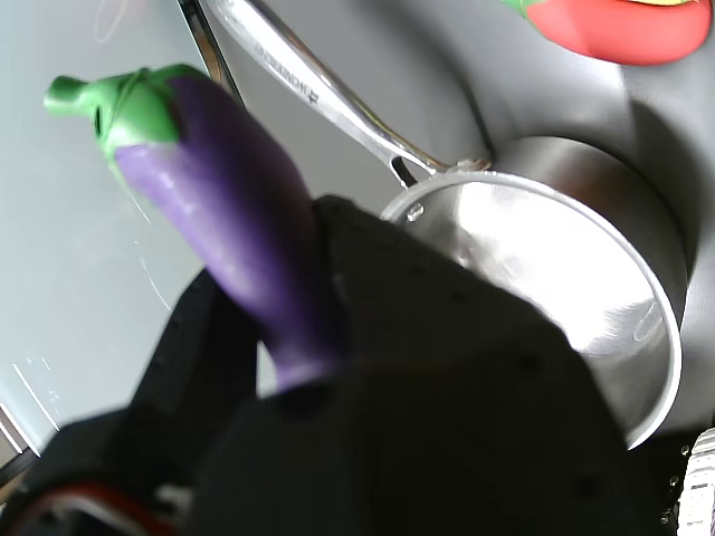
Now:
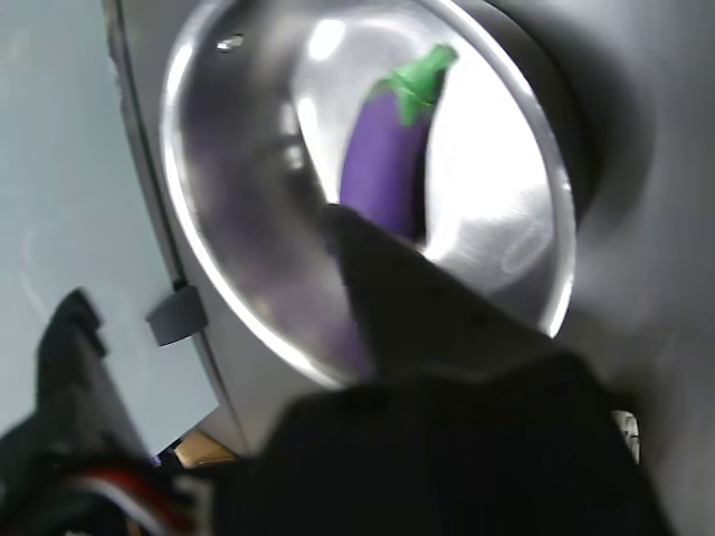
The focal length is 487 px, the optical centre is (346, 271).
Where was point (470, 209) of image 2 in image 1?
[608, 300]
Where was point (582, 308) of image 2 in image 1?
[693, 354]
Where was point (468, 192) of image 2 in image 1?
[605, 288]
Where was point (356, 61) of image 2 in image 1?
[507, 200]
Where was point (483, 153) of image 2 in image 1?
[612, 260]
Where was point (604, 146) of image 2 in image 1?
[694, 241]
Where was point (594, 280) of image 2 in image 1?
[699, 334]
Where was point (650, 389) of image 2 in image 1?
out of view
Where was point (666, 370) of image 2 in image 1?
out of view
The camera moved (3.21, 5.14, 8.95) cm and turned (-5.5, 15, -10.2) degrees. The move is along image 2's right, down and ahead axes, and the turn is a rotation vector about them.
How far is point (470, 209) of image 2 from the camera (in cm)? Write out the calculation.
Match in image 1: (608, 300)
Lens distortion: too large to triangulate
Depth ≈ 26.9 cm
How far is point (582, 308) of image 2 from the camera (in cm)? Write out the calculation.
Match in image 1: (693, 354)
Lens distortion: too large to triangulate
Depth ≈ 25.7 cm
